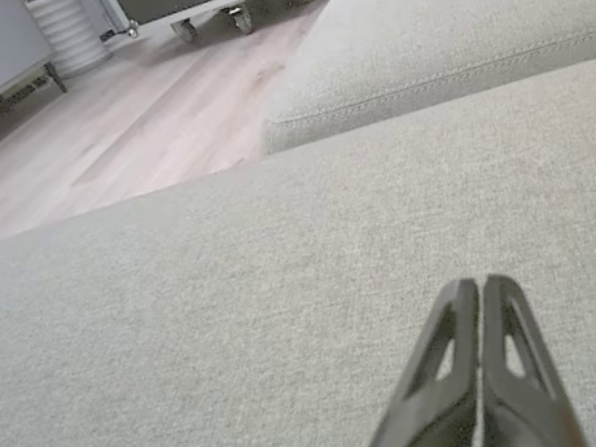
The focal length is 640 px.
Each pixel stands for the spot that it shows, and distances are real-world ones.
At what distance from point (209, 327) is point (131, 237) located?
5.67 inches

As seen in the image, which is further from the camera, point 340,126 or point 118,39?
point 118,39

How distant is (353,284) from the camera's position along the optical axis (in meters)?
0.256

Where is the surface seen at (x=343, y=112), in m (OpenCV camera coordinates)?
(0.043, -0.104, 0.612)

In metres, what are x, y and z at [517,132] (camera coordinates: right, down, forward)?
(0.109, -0.047, 0.311)

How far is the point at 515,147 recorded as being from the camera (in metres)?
0.295

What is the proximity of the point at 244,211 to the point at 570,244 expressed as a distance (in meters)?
0.191

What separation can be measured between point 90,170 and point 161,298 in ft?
5.825

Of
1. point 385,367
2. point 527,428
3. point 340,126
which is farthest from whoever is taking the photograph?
point 340,126

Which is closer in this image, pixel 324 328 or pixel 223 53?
pixel 324 328

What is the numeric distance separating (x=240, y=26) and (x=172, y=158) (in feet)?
3.827

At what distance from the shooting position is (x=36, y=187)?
82.00 inches

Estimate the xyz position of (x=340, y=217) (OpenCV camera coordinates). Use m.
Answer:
(0.020, -0.003, 0.309)

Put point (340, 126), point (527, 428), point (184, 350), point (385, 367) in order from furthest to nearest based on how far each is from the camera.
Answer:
point (340, 126) > point (184, 350) > point (385, 367) > point (527, 428)

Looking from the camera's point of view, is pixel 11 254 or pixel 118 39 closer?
pixel 11 254

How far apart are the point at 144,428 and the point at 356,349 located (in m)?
0.079

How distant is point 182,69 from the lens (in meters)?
2.658

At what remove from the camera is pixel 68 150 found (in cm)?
228.5

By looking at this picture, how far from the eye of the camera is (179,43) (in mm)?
3145

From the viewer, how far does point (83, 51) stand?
3406 mm

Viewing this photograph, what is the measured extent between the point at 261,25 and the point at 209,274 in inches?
103.40

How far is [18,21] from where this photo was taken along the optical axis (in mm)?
2977

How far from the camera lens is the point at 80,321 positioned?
33.2 cm
